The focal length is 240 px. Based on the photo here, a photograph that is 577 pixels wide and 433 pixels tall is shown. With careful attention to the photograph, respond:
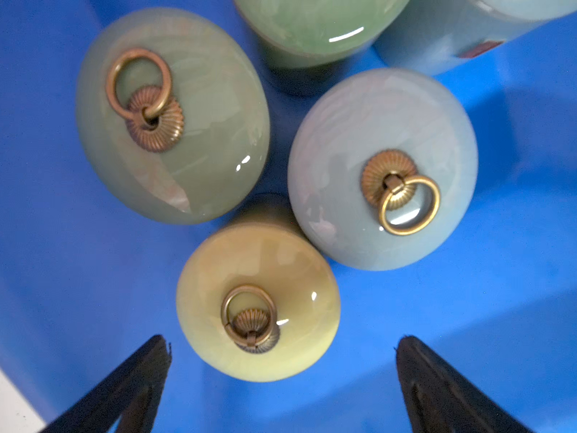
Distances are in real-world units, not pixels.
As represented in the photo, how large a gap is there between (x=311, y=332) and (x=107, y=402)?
76 millimetres

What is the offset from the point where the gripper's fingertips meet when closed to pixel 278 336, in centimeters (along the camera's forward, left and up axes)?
(1.2, 0.2, -0.1)

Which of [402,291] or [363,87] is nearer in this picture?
[363,87]

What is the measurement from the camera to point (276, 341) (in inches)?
4.28

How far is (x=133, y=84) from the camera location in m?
0.083

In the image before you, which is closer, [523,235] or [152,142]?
[152,142]

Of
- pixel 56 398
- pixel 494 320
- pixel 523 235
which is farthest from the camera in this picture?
pixel 523 235

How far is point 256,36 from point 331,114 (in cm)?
4.3

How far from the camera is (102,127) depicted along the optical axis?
91 mm

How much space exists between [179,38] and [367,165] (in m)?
0.081

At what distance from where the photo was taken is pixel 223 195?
0.343 ft

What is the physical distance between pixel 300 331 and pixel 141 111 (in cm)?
10.4

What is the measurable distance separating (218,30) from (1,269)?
108mm

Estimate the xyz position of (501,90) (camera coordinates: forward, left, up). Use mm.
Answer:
(175, -151, 84)

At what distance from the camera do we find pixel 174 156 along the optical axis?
9.3cm

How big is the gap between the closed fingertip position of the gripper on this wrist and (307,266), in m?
0.032

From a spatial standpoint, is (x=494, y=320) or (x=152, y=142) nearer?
(x=152, y=142)

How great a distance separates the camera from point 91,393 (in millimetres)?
65

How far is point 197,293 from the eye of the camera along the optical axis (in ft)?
0.358

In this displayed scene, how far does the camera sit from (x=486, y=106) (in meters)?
0.178

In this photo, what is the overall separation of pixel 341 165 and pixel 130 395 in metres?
0.101

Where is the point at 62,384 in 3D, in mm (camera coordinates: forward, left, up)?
(83, 79, -55)

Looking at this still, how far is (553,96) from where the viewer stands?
156 mm

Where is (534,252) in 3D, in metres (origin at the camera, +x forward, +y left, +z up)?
(0.141, -0.139, -0.019)

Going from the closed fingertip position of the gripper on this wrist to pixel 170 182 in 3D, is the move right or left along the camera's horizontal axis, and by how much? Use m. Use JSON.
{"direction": "left", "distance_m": 0.046}

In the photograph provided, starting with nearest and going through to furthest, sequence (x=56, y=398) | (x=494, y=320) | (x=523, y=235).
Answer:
(x=56, y=398), (x=494, y=320), (x=523, y=235)

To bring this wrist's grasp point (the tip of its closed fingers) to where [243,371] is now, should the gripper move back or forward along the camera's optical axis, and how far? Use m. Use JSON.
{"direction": "forward", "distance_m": 0.021}
